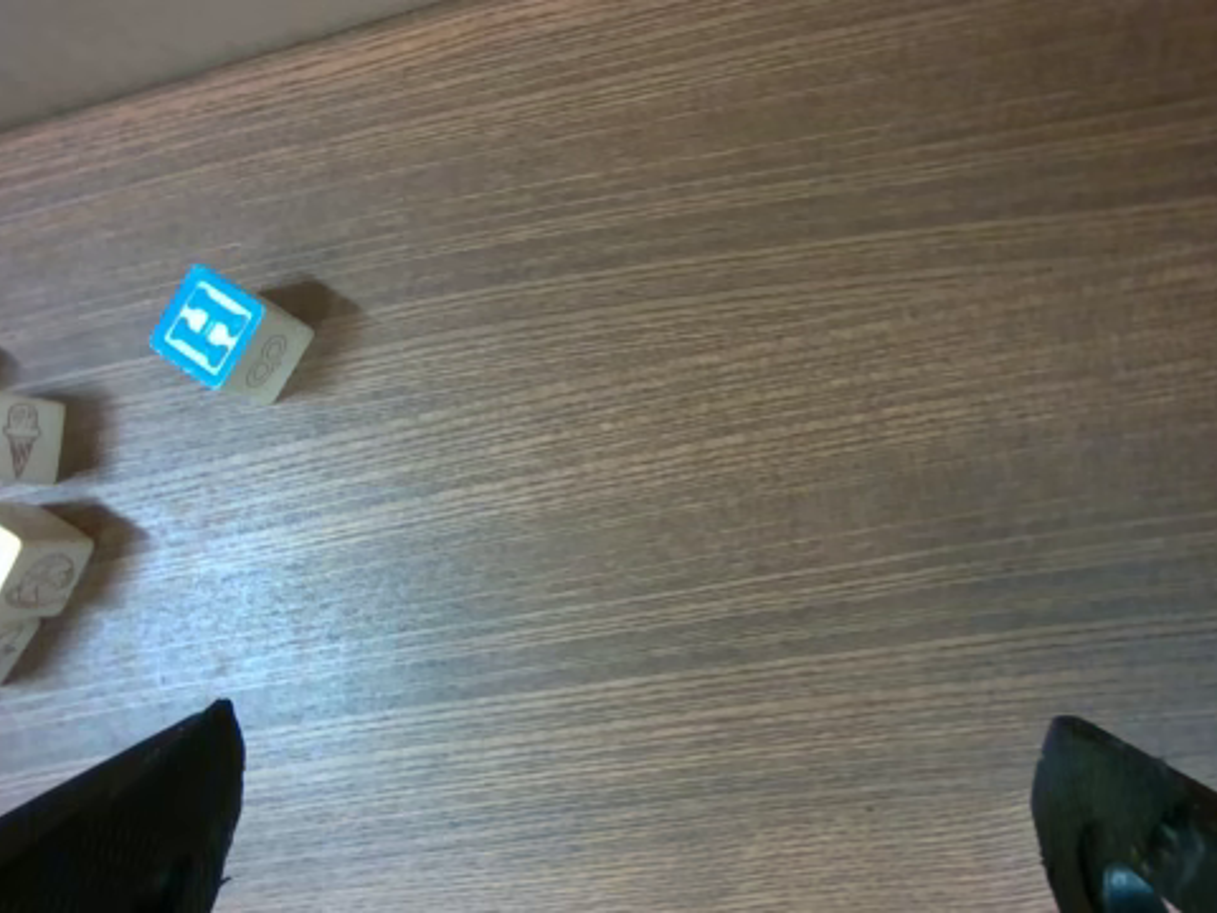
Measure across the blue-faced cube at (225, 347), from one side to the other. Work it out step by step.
True span: about 3.0 cm
Opposite edges: (204, 384), (253, 298)
Apparent span = sqrt((253 - 204)^2 + (384 - 298)^2) = 99 px
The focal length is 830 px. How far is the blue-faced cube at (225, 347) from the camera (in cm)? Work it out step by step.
Depth = focal length * true span / apparent span = 830 * 3.0 / 99 = 25.2 cm
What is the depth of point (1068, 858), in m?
0.088
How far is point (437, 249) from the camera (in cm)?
27.7
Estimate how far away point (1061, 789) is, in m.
0.090
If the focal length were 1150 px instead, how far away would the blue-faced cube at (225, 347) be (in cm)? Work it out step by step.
Depth = focal length * true span / apparent span = 1150 * 3.0 / 99 = 34.8 cm
